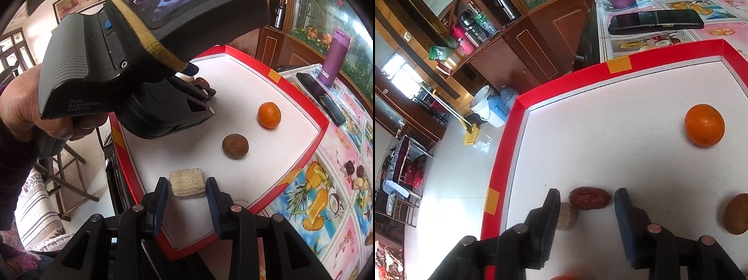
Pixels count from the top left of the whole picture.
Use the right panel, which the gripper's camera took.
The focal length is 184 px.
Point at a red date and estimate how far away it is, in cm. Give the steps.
Location: (589, 199)
Edge pixels: (590, 186), (590, 209)
Apparent size = 209 − 186 = 23 px
Actual size ≈ 1.6 cm
Distance = focal length × actual size ÷ apparent size = 184 × 1.6 ÷ 23 = 12.8 cm
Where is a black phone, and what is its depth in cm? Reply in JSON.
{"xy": [655, 20], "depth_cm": 24.1}
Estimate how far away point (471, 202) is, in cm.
138.1
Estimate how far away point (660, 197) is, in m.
0.12
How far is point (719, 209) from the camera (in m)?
0.09
